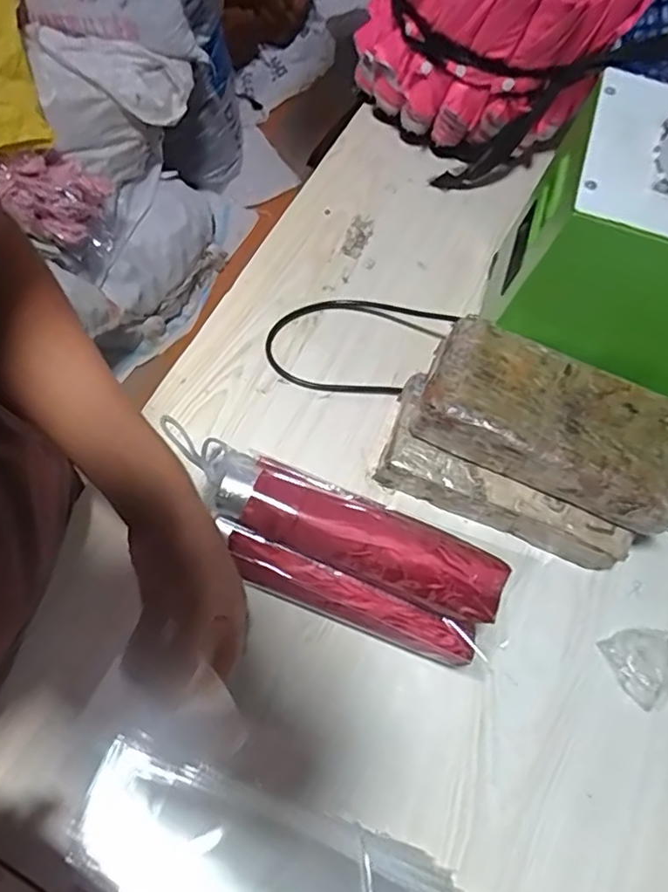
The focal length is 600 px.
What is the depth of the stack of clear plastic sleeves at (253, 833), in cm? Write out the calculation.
Endpoints: (106, 751), (461, 891)
Actual size: about 28.6 cm
Size in the image = sqrt((461 - 106)^2 + (891 - 751)^2) = 382 px
Depth = focal length * actual size / size in the image = 600 * 28.6 / 382 = 44.9 cm
